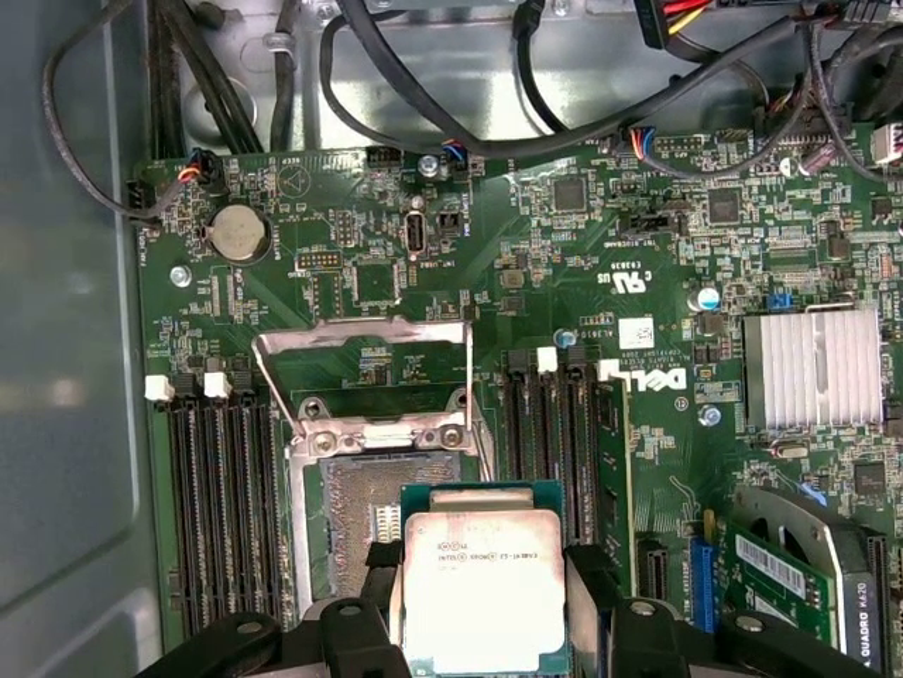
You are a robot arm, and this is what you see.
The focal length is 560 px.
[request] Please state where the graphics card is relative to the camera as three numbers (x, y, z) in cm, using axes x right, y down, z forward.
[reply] 9.5, 5.9, 14.8
